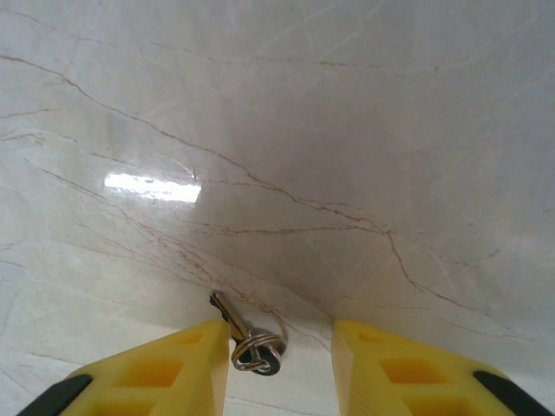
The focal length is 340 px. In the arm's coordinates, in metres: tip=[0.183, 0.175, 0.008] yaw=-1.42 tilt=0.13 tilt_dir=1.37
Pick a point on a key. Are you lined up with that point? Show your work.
Key: pixel (231, 315)
Going straight down, the gripper lands at: (279, 334)
Offset right in the image: about -0.013 m
Offset up in the image: about 0.006 m
Image right, in the arm's axes = (cos(yaw), sin(yaw)) = (cos(-1.42), sin(-1.42)) = (0.150, -0.989)
Image up, in the arm's axes = (-sin(yaw), cos(yaw)) = (0.989, 0.150)
Move = offset right * image right + offset up * image up = -0.013 * (0.150, -0.989) + 0.006 * (0.989, 0.150) = (0.004, 0.014) m
Target = tip + move = (0.183, 0.175) + (0.004, 0.014) = (0.187, 0.189) m
Distance to move = sqrt(0.004^2 + 0.014^2) = 0.015 m
Lined up (within 0.02 m)? 0.015 < 0.02, so yes
